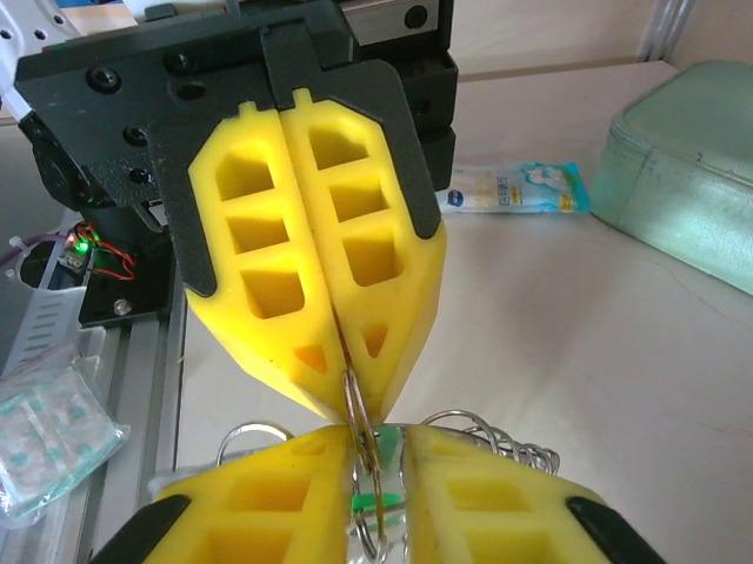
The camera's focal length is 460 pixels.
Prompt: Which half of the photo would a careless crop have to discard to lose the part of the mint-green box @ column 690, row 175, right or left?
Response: Right.

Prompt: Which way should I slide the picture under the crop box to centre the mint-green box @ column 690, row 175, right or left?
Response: Left.

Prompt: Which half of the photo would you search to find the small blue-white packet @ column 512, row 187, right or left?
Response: Right.

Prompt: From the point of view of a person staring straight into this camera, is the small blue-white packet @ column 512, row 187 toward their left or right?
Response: Left.

